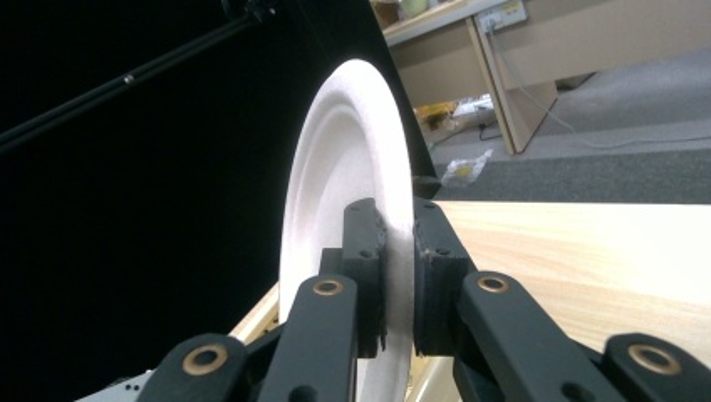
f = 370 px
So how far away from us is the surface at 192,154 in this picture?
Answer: 117.8 centimetres
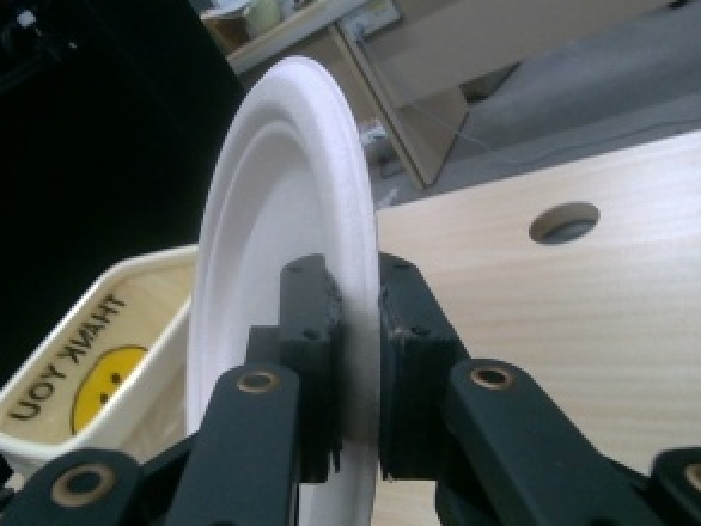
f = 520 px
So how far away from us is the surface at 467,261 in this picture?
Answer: 43.3 centimetres
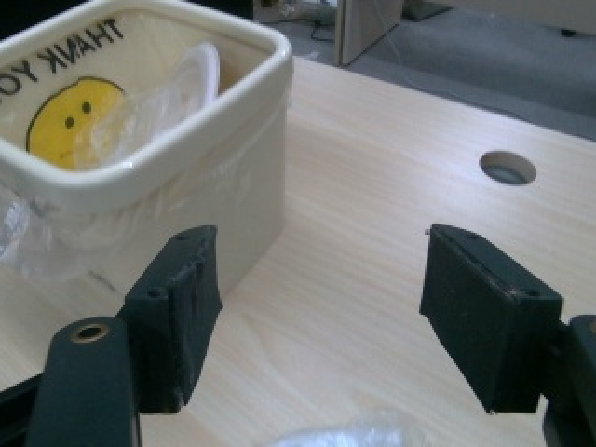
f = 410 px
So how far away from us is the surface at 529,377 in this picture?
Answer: 7.3 centimetres
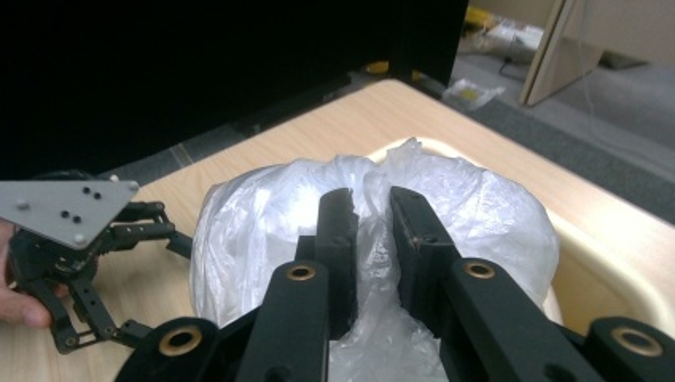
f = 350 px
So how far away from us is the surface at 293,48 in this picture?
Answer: 128.5 centimetres
